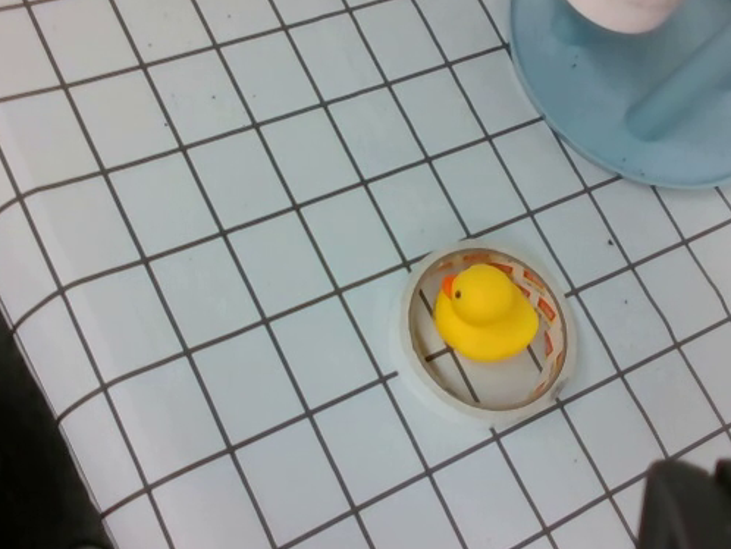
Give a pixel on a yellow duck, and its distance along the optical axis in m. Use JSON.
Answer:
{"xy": [483, 314], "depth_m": 0.411}

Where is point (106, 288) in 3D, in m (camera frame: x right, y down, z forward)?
(-0.119, 0.006, 0.404)

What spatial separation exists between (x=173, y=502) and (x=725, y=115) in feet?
1.26

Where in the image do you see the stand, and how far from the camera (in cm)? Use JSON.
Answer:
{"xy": [576, 94], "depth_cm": 51.0}

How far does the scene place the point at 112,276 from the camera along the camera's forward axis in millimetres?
407

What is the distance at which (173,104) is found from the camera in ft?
1.46

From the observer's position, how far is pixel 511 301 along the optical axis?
0.41 m

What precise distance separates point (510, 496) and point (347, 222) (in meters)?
0.15

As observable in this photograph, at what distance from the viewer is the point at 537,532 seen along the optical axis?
42.0 cm

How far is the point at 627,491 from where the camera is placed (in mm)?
439

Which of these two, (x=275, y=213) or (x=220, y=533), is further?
(x=275, y=213)

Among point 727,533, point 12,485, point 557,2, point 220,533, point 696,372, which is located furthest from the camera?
point 12,485

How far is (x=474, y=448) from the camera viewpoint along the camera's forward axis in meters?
0.42

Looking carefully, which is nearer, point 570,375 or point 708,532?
point 708,532

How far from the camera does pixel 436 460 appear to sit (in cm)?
41.8

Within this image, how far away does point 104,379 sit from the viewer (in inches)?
15.39

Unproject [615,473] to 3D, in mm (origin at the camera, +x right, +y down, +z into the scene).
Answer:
(123, 98, 441)

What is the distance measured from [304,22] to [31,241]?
186 millimetres

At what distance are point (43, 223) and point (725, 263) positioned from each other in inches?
14.25

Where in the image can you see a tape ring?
(408,354)
